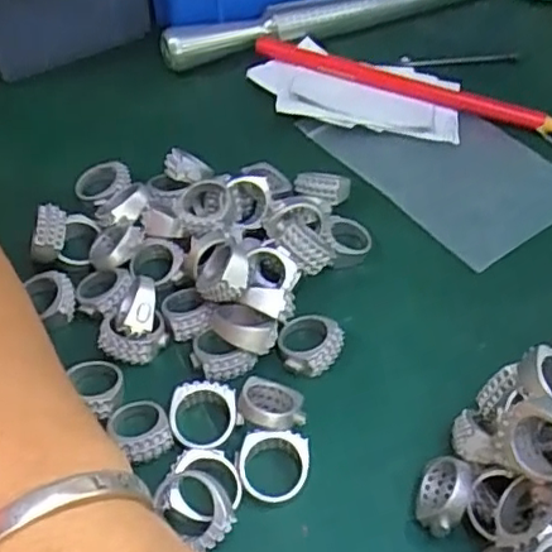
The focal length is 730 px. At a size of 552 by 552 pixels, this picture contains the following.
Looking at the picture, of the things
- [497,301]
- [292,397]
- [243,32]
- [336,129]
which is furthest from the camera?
[243,32]

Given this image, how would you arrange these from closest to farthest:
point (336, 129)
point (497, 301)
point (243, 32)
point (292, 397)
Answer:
point (292, 397)
point (497, 301)
point (336, 129)
point (243, 32)

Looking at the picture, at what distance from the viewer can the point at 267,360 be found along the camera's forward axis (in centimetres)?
27.1

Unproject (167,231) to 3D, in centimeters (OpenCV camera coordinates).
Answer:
(-4.4, -1.8, 29.7)

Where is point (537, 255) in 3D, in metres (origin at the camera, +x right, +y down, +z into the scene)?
(0.110, -0.009, 0.306)

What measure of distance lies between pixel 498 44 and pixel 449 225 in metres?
0.143

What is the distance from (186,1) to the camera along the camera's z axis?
1.248 feet

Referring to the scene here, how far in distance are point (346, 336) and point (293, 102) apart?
13.3 centimetres

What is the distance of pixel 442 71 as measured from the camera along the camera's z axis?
0.381m

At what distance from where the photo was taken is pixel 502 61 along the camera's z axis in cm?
38.9

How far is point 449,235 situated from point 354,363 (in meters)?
0.077

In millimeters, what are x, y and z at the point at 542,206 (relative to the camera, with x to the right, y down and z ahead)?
(119, -31, 324)

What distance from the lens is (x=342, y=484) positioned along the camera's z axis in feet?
0.798

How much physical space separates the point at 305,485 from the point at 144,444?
0.056 metres

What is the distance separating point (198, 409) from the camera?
10.36 inches

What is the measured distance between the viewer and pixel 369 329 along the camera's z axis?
0.937 ft

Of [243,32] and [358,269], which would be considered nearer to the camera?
[358,269]

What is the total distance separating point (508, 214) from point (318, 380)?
4.73 inches

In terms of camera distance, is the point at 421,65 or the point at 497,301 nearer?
the point at 497,301

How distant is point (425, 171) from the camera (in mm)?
337

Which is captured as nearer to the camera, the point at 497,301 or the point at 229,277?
the point at 229,277

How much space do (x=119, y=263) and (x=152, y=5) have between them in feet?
0.541

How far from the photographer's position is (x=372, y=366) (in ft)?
0.902
